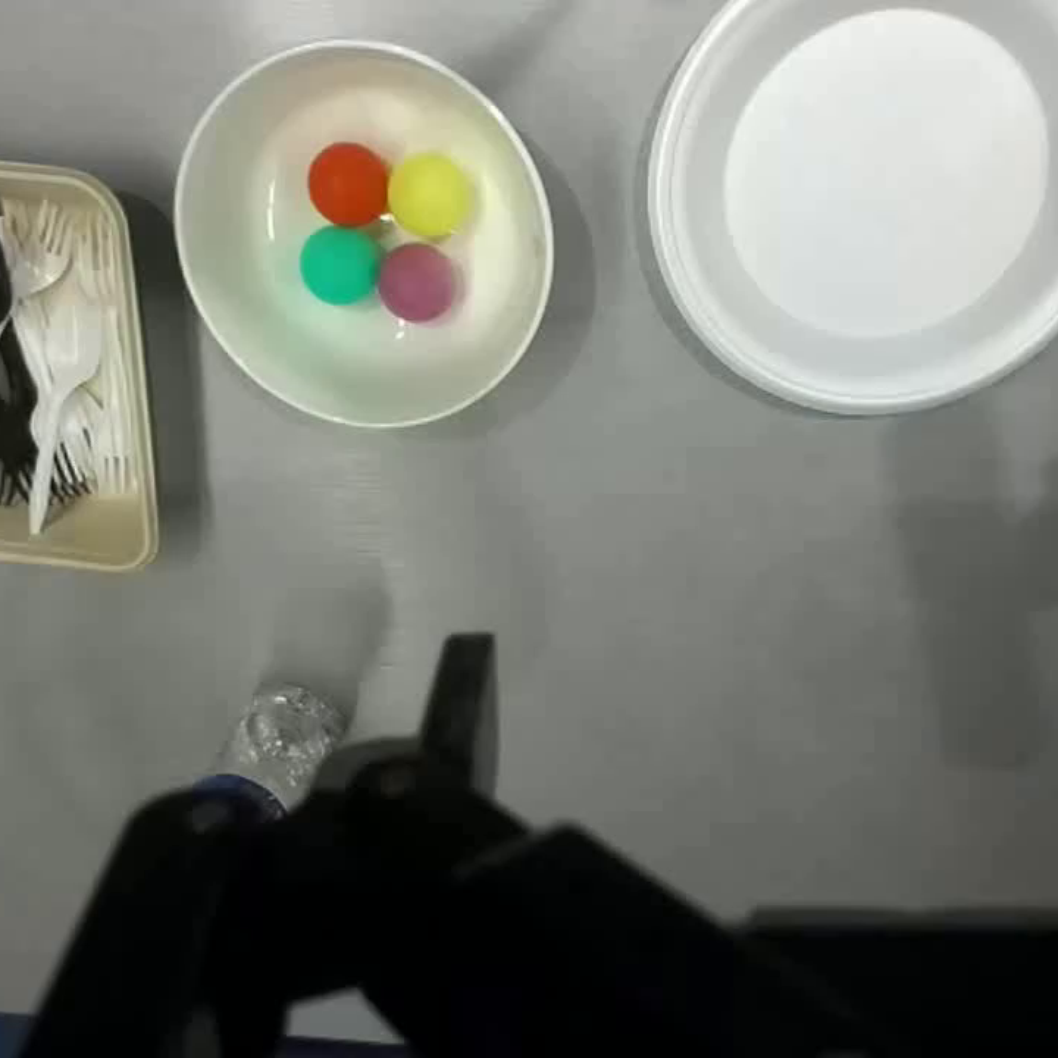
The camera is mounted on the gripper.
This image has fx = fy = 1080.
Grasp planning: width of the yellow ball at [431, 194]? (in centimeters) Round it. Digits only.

4

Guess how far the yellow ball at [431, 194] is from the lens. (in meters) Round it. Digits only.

0.51

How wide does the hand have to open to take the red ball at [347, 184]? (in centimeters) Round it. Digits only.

4

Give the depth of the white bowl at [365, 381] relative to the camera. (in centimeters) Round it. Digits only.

55

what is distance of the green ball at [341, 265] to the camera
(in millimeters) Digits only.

529

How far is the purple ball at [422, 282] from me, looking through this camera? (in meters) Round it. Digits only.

0.53

